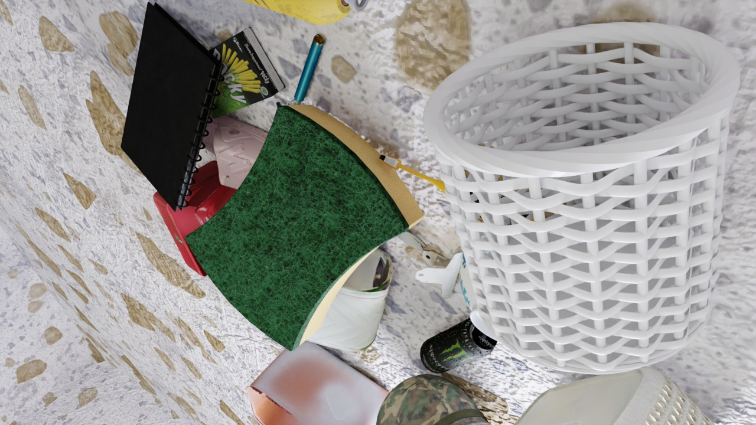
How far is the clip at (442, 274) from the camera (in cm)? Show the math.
Edges: (415, 278), (463, 256)
True size parallel to the image plane ≈ 6.7 cm
Size in pixels = √((463 - 415)² + (278 - 256)²) = 53 px
Focal length ≈ 540 px
Distance = focal length · true size / size in pixels = 540 · 6.7 / 53 = 68.3 cm
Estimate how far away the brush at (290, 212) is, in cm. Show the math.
Edges: (369, 144), (224, 298)
True size parallel to the image plane ≈ 25.4 cm
Size in pixels = √((369 - 224)² + (298 - 144)²) = 212 px
Distance = focal length · true size / size in pixels = 540 · 25.4 / 212 = 64.7 cm
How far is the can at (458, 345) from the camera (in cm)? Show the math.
Edges: (424, 366), (486, 335)
True size parallel to the image plane ≈ 9.6 cm
Size in pixels = √((486 - 424)² + (366 - 335)²) = 69 px
Distance = focal length · true size / size in pixels = 540 · 9.6 / 69 = 75.1 cm
